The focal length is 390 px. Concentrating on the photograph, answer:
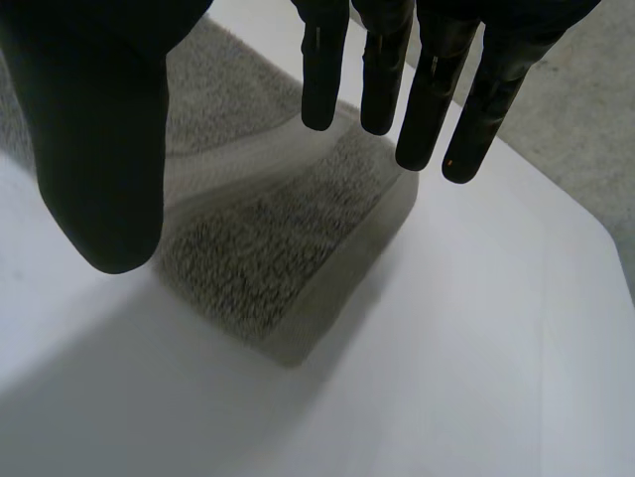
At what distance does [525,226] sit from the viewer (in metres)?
0.384

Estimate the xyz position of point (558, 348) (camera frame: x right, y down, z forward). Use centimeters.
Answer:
(17.6, 8.1, 27.9)

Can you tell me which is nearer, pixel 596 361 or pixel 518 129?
pixel 596 361

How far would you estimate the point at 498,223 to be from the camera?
0.352m

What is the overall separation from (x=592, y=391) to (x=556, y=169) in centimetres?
39.7

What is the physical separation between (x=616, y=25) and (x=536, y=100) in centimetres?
11.3

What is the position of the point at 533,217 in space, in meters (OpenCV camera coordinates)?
(0.234, -0.019, 0.415)

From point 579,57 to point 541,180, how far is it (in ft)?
0.531

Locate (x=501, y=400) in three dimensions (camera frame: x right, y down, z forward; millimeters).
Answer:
(107, 94, 221)

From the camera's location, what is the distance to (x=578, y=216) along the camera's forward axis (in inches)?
20.78

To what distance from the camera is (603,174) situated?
0.546m

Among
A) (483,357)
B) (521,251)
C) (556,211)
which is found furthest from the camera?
(556,211)

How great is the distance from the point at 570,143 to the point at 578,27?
5.83 inches

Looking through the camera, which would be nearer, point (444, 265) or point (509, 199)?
point (444, 265)

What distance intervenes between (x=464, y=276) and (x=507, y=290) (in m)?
0.045

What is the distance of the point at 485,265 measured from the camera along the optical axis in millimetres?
291

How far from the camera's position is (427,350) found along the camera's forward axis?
0.701 feet

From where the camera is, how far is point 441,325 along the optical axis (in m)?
0.229

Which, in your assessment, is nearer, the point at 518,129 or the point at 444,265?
the point at 444,265

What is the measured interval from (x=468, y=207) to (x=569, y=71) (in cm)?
33.1

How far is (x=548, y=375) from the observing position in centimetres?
25.4

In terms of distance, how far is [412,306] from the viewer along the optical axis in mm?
226

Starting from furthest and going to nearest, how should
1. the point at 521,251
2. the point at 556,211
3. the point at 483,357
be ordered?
the point at 556,211 → the point at 521,251 → the point at 483,357
